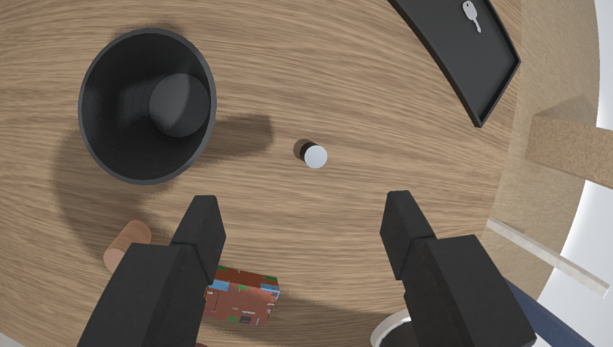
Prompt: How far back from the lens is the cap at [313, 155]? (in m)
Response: 0.218 m

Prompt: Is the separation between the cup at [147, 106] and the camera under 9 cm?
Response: no

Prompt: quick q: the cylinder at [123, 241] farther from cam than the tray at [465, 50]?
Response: no

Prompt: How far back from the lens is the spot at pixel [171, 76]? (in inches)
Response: 7.4 in

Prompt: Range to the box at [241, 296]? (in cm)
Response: 23.3 cm

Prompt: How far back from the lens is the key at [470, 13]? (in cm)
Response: 23.1 cm

